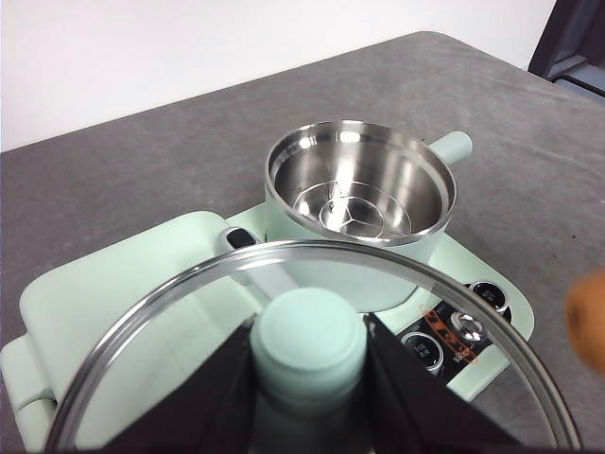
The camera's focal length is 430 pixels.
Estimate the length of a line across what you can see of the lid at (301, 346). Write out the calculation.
Actual size ~ 15.1 cm
Opposite edges: (95, 346), (527, 346)
Size in the image = 527 - 95 = 432 px
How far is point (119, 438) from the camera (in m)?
0.070
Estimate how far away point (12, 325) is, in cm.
38.5
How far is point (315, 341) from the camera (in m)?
0.106
